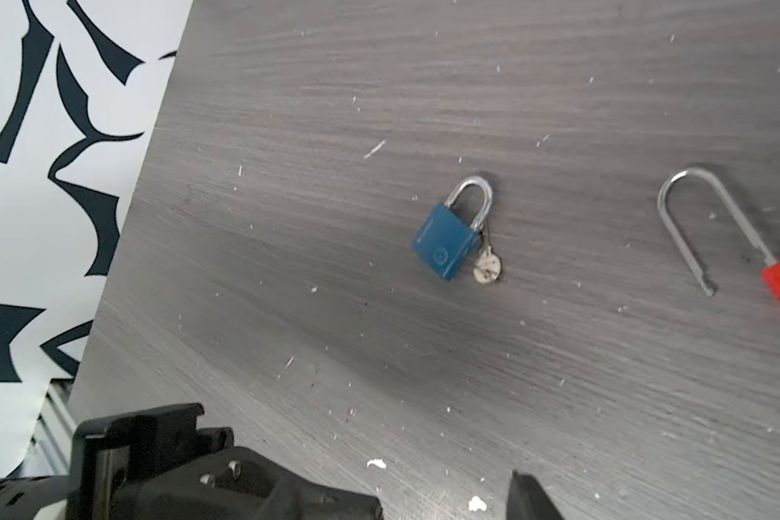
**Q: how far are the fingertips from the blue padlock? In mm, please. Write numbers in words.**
two hundred eighteen millimetres

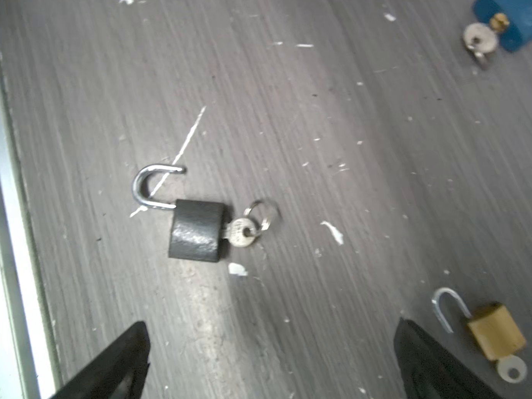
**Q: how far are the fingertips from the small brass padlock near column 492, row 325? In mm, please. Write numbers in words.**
one hundred twenty millimetres

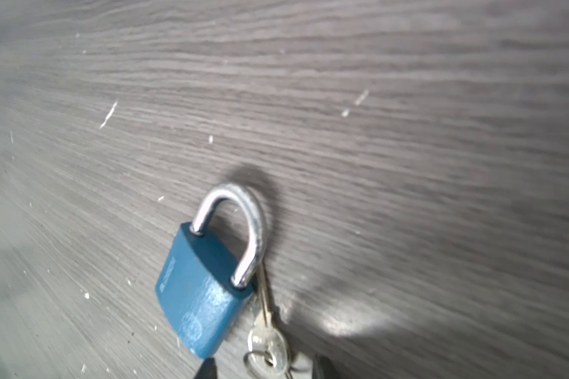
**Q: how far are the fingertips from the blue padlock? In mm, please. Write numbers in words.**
thirty-three millimetres

